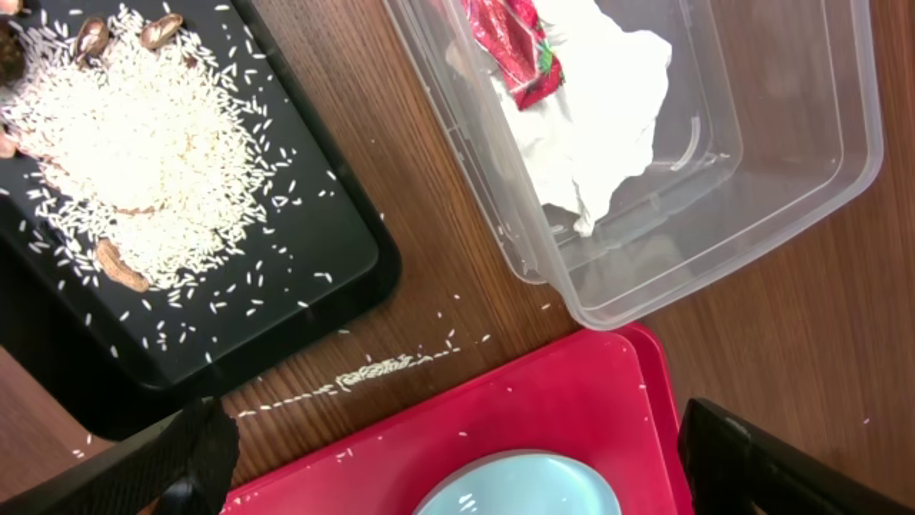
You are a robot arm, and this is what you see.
<question>How far apart sideways are the gripper tips and the red tray located at x=576, y=401, and in what direction?
A) left 0.091 m
B) right 0.091 m</question>
<answer>B) right 0.091 m</answer>
<question>Could you work out how far sideways the hand has to go to line up with the black tray located at x=122, y=392?
A) left 0.194 m
B) right 0.194 m</question>
<answer>A) left 0.194 m</answer>
